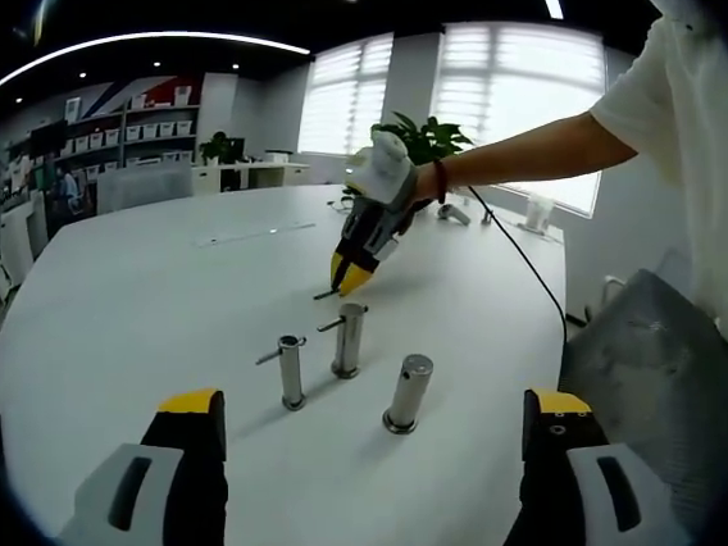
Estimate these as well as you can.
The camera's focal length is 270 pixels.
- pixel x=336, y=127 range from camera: 338 cm.
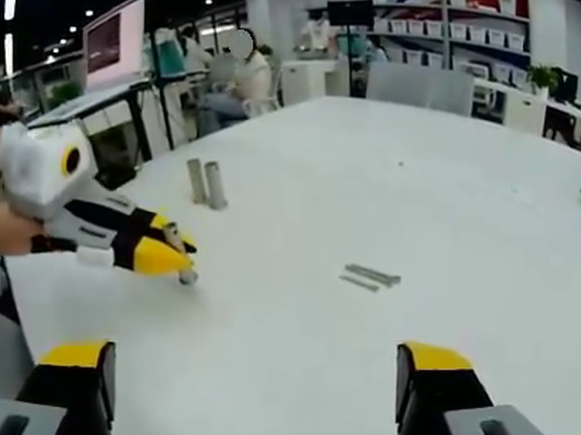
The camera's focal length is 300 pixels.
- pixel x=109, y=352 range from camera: 9 cm.
